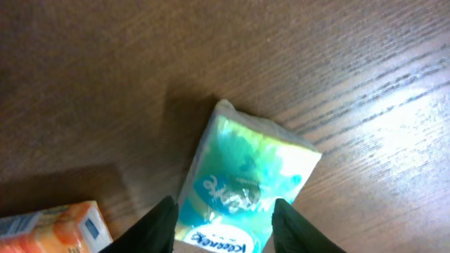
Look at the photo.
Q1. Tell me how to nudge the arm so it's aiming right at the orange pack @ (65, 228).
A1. 8 cm left and 3 cm down.

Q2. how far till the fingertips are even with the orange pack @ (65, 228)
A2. 1 cm.

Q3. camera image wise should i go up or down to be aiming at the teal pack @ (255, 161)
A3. Up.

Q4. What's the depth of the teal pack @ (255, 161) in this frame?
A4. 10 cm.

